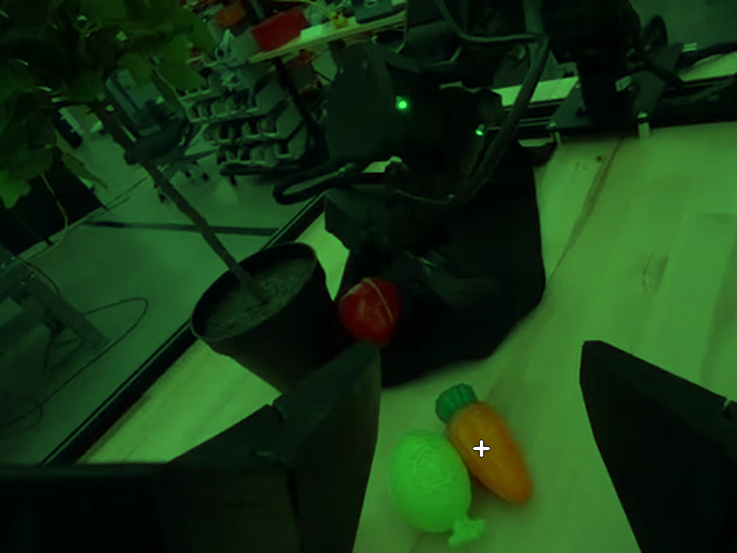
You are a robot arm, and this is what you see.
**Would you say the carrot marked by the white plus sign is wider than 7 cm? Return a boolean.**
False

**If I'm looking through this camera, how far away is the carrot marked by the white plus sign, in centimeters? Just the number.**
30.8

